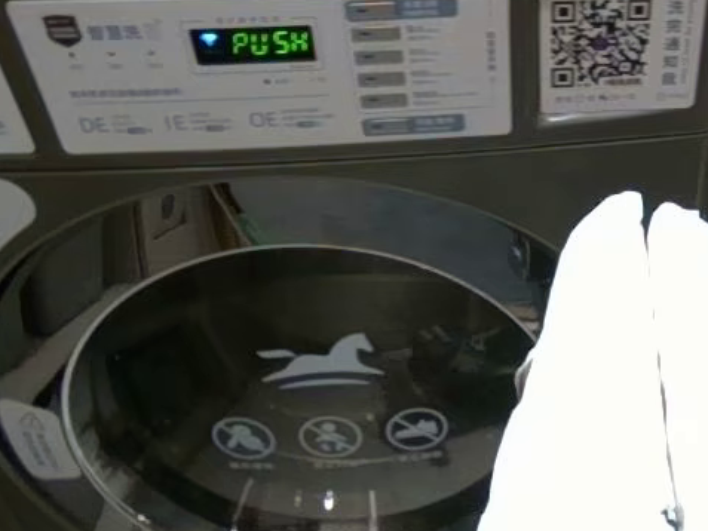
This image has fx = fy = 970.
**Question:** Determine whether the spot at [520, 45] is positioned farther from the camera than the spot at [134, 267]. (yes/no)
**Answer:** no

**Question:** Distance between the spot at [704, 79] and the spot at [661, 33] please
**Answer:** 4.7 cm

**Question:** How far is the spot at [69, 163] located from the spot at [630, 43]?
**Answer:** 35.7 cm

